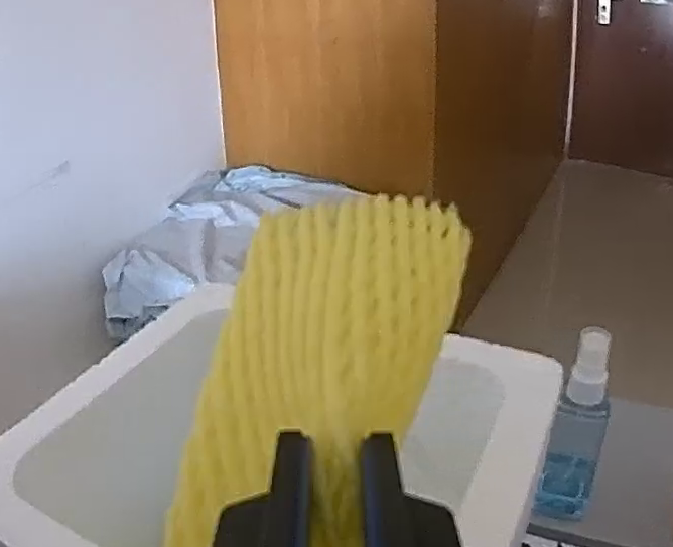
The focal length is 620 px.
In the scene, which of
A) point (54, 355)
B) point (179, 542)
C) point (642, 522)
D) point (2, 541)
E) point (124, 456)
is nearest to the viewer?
point (179, 542)

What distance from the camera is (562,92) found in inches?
125.77

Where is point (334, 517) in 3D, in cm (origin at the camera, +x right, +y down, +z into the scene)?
(0.0, 4.7, 11.3)

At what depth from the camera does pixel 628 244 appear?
2499 millimetres

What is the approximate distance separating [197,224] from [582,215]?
203.8 cm

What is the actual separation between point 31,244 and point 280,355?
1.17 meters

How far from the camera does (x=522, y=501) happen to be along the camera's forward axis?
0.18 metres

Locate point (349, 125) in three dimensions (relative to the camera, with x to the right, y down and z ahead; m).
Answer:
(0.030, -0.351, 1.440)

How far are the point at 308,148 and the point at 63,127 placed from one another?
61.3 centimetres

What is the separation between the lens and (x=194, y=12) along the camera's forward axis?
1.41 metres

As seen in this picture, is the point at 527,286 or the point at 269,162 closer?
the point at 269,162

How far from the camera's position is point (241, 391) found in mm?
136

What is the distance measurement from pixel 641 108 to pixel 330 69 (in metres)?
2.66

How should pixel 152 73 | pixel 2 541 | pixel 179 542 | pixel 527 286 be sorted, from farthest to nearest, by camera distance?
pixel 527 286, pixel 152 73, pixel 2 541, pixel 179 542

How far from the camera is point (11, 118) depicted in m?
1.03

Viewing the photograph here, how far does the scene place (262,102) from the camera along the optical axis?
152.3cm

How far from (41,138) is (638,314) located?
1895mm

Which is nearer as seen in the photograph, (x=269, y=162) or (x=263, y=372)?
(x=263, y=372)

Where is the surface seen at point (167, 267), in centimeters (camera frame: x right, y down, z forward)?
(-35.0, -1.3, 125.3)

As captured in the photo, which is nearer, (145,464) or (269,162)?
(145,464)

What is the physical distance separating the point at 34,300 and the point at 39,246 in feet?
0.37

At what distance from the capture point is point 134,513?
0.24 metres

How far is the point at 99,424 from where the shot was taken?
0.23 metres
